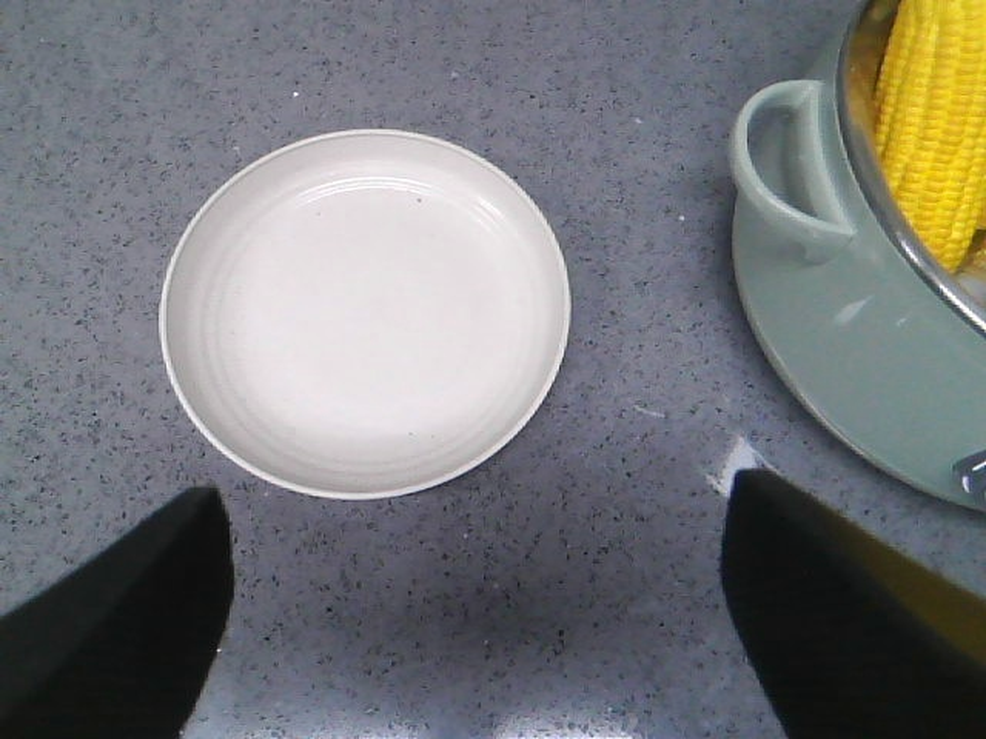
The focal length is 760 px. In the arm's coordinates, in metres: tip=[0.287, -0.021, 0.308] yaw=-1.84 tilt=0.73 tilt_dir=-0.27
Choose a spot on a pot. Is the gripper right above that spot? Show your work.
Pot: at (865, 327)
Where the gripper would land: (461, 588)
Gap right in the picture ~ 0.151 m
Gap up in the picture ~ 0.093 m
Picture right, in the arm's axes = (cos(yaw), sin(yaw)) = (cos(-1.84), sin(-1.84)) = (-0.266, -0.964)
Picture up, in the arm's axes = (-sin(yaw), cos(yaw)) = (0.964, -0.266)
Move = gap right * picture right + gap up * picture up = 0.151 * (-0.266, -0.964) + 0.093 * (0.964, -0.266) = (0.049, -0.170) m
Goal = tip + move = (0.287, -0.021) + (0.049, -0.170) = (0.336, -0.191) m
Distance to move = sqrt(0.049**2 + (-0.170)**2) = 0.177 m
Lined up (within 0.02 m)? 0.177 >= 0.02, so no
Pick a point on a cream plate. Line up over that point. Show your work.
Cream plate: at (367, 304)
Where the gripper would land: (461, 588)
Gap right in the picture ~ -0.050 m
Gap up in the picture ~ 0.137 m
Picture right, in the arm's axes = (cos(yaw), sin(yaw)) = (cos(-1.84), sin(-1.84)) = (-0.266, -0.964)
Picture up, in the arm's axes = (-sin(yaw), cos(yaw)) = (0.964, -0.266)
Move = gap right * picture right + gap up * picture up = -0.050 * (-0.266, -0.964) + 0.137 * (0.964, -0.266) = (0.145, 0.012) m
Goal = tip + move = (0.287, -0.021) + (0.145, 0.012) = (0.432, -0.009) m
Distance to move = sqrt(0.145**2 + 0.012**2) = 0.145 m
Lined up already (within 0.02 m)? 0.145 >= 0.02, so no
